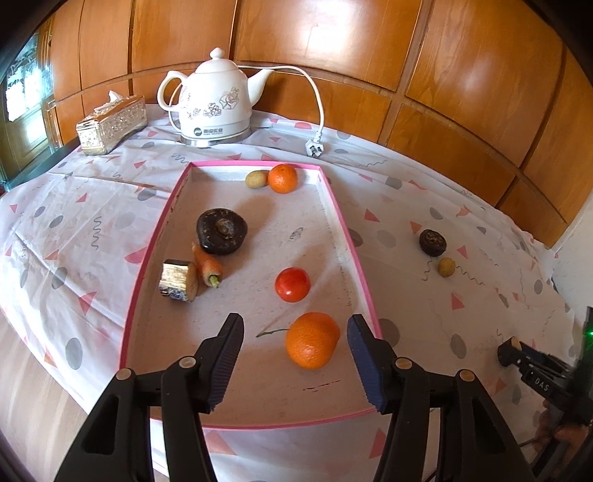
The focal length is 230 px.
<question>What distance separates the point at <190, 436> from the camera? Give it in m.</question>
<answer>0.039</answer>
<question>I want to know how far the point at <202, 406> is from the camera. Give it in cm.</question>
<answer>5.5</answer>
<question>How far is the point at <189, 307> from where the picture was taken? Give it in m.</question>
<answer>0.175</answer>
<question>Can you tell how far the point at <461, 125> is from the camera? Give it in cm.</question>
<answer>34.3</answer>
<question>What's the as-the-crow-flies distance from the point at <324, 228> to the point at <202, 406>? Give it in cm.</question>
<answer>23.1</answer>
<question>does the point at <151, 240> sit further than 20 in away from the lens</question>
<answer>no</answer>
